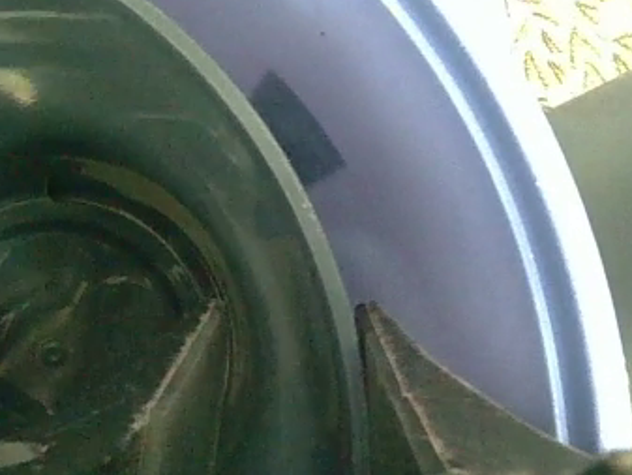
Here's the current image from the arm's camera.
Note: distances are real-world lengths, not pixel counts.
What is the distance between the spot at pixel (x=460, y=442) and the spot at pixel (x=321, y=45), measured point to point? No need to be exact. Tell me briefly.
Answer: 9 centimetres
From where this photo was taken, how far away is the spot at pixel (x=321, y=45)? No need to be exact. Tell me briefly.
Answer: Approximately 14 centimetres.
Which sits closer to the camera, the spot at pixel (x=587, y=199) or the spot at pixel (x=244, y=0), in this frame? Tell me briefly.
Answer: The spot at pixel (x=244, y=0).
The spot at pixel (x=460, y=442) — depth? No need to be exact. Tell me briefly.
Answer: About 8 centimetres.
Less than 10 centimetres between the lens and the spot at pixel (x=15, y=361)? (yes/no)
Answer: no
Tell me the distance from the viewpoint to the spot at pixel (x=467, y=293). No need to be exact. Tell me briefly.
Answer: Estimated at 14 centimetres.
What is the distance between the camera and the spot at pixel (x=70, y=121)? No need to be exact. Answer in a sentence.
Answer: The depth is 18 centimetres.
